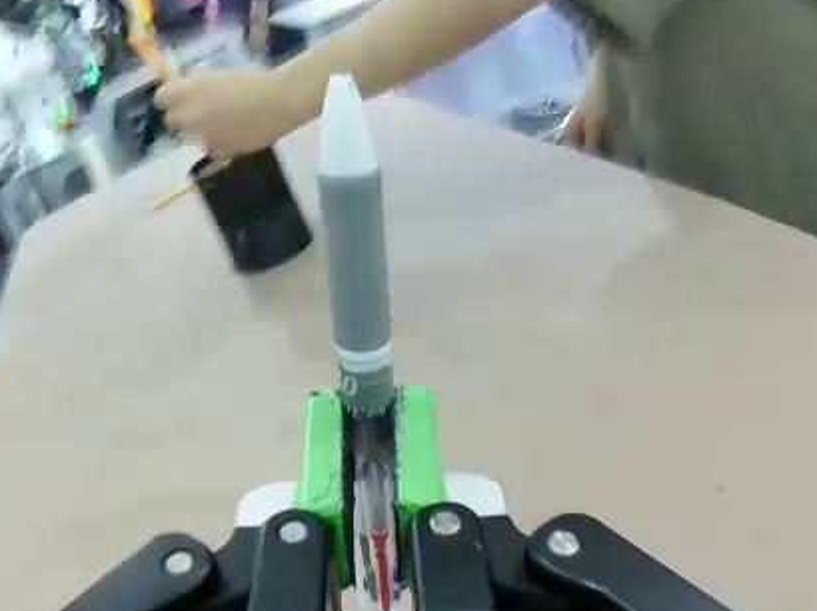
Estimate the pen holder's real width, not how big it looks in the image. (Unit: millimetres)
68 millimetres
Let me know the length of the pen holder. (Unit: millimetres)
97 millimetres
the depth at the pen holder? (Unit: millimetres)
597 millimetres
